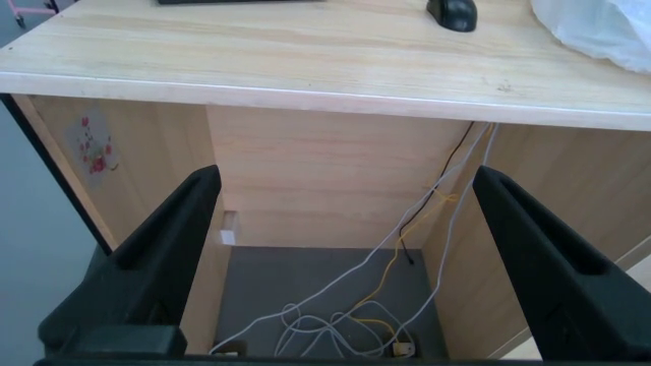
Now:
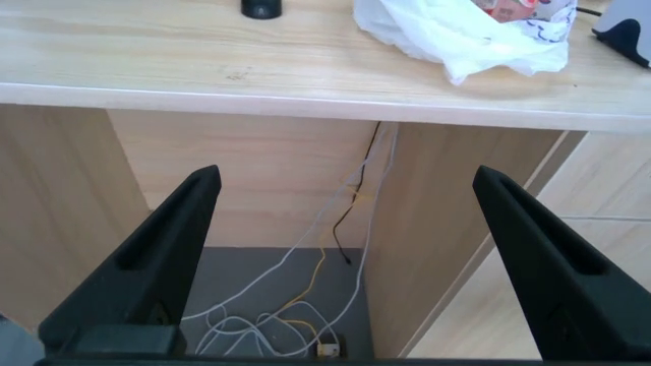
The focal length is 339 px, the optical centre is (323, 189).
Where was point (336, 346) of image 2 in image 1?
[410, 345]
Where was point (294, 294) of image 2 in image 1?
[363, 293]
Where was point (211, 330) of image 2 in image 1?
[288, 329]
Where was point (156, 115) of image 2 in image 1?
[253, 118]
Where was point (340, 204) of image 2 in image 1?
[411, 206]
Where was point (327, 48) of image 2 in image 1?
[547, 61]
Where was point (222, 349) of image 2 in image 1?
[301, 347]
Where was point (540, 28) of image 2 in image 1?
out of view
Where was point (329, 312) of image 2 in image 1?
[399, 312]
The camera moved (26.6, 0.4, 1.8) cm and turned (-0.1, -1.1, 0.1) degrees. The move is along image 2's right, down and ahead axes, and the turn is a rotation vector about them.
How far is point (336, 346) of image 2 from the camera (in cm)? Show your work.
Same point in image 1: (410, 345)
Lens distortion: small
With the camera's turn undone = (410, 345) rotated by (0.1, 1.1, -0.1) degrees = (417, 345)
Parallax in x = 417 − 336 = 81 px
Pixels from centre = 417 − 323 = 94 px
Depth = (focal length × move right − pixels from centre × move ahead) ÷ parallax = (339 × 26.6 − 94 × 1.8) ÷ 81 = (9017.4 − 169.2) ÷ 81 = 8848.2 ÷ 81 = 109.2 cm
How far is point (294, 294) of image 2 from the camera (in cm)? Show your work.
Same point in image 1: (363, 293)
Lens distortion: small
With the camera's turn undone = (363, 293) rotated by (0.1, 1.1, -0.1) degrees = (370, 293)
Parallax in x = 370 − 294 = 76 px
Pixels from centre = 370 − 323 = 47 px
Depth = (focal length × move right − pixels from centre × move ahead) ÷ parallax = (339 × 26.6 − 47 × 1.8) ÷ 76 = (9017.4 − 84.6) ÷ 76 = 8932.8 ÷ 76 = 117.5 cm
